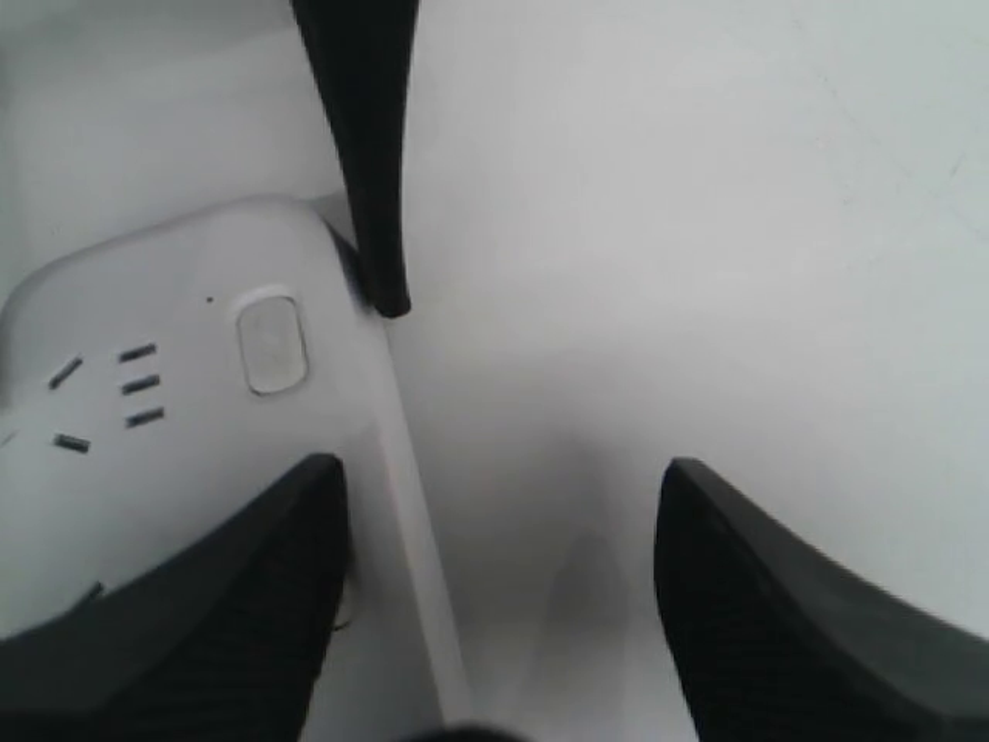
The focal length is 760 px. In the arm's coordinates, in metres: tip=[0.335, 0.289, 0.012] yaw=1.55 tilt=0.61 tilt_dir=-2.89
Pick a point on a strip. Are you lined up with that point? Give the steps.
Strip: pixel (139, 353)
Going straight down, the gripper lands at: (522, 545)
Offset right in the picture ~ -0.065 m
Offset up in the picture ~ 0.033 m
Picture right, in the arm's axes = (cos(yaw), sin(yaw)) = (cos(1.55), sin(1.55)) = (0.021, 1.000)
Picture up, in the arm's axes = (-sin(yaw), cos(yaw)) = (-1.000, 0.021)
Move = offset right * picture right + offset up * picture up = -0.065 * (0.021, 1.000) + 0.033 * (-1.000, 0.021) = (-0.034, -0.064) m
New position = tip + move = (0.335, 0.289) + (-0.034, -0.064) = (0.301, 0.225) m
Distance to move = sqrt((-0.034)**2 + (-0.064)**2) = 0.072 m
Lined up (within 0.02 m)? 0.072 >= 0.02, so no
